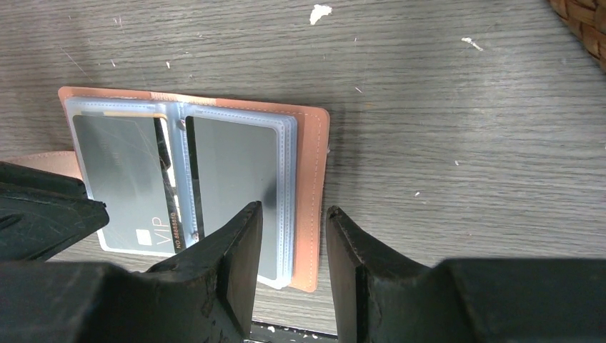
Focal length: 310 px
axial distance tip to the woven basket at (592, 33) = 1.2 inches
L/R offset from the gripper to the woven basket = right 4.4 inches
